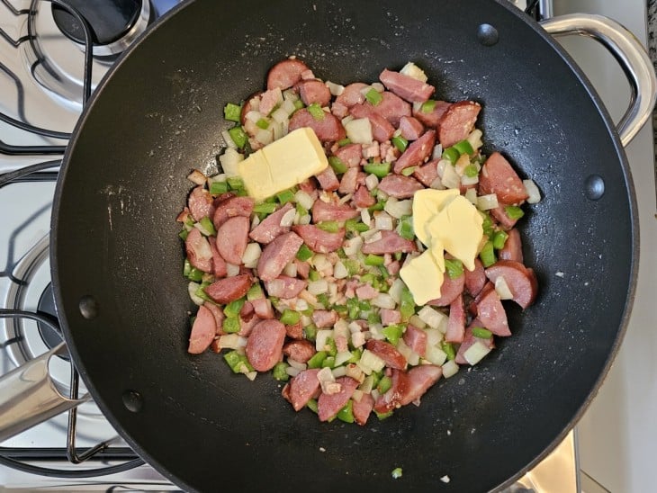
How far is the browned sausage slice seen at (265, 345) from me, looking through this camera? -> 54.5 cm
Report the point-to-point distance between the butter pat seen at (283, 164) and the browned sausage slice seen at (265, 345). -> 11.5 cm
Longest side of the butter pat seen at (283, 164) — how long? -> 5.5 cm
